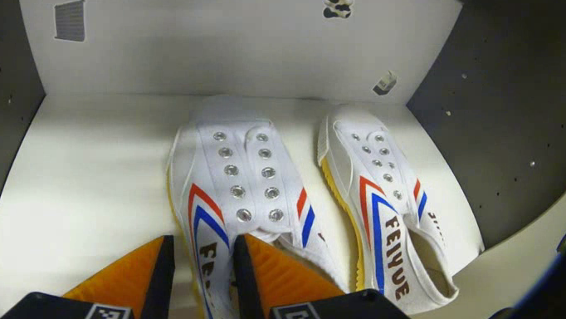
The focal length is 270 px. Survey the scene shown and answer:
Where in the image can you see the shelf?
(70, 182)

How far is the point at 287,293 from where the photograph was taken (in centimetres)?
8.8

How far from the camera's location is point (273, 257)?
0.116 meters

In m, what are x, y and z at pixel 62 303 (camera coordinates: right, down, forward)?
(-0.062, 0.059, 0.052)

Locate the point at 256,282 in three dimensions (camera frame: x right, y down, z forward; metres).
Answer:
(-0.007, 0.055, 0.094)

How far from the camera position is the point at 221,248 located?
0.423ft

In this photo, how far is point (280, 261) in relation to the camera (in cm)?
11.2

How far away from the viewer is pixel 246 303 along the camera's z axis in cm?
8.5

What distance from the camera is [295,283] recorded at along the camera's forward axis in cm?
9.5

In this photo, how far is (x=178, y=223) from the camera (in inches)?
5.64

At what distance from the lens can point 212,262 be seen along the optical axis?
124 millimetres
